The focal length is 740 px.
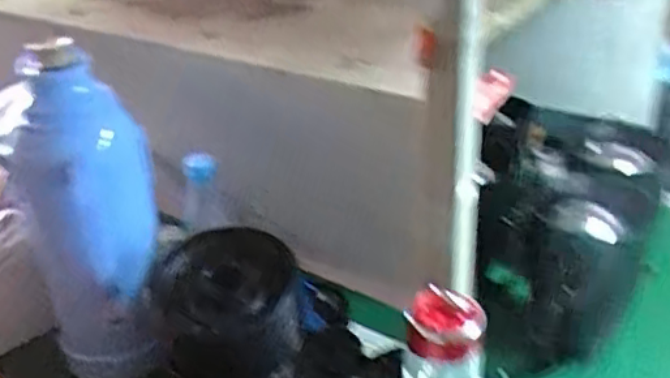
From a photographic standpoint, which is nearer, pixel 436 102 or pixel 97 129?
pixel 436 102

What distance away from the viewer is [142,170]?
76.3 cm

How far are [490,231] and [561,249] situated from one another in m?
0.091

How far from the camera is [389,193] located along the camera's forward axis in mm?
776

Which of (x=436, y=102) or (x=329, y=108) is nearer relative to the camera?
(x=436, y=102)

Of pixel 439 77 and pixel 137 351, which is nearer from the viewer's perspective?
pixel 439 77

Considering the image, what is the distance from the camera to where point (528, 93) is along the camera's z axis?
4.722 feet

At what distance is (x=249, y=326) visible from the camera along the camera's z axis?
0.663m

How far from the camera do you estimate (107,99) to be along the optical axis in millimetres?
739

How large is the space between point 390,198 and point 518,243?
19.6 centimetres

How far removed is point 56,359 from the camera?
828mm

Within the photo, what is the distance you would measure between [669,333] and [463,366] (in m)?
0.465

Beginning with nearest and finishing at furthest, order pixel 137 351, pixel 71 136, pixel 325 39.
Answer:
pixel 71 136 < pixel 137 351 < pixel 325 39

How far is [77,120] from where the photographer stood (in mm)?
727

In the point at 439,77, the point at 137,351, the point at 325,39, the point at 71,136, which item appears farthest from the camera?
the point at 325,39

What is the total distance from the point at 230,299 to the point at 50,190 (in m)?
0.219

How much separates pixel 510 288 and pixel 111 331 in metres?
0.489

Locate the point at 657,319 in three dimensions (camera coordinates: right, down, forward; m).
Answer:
(0.417, 0.169, 0.955)

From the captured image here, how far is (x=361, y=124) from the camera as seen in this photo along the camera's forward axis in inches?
30.53

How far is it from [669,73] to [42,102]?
104.6 centimetres

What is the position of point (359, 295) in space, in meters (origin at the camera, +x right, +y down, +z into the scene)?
(0.028, 0.125, 0.869)

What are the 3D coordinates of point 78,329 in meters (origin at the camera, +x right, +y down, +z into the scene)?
(-0.279, 0.153, 0.809)

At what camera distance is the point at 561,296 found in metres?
0.883
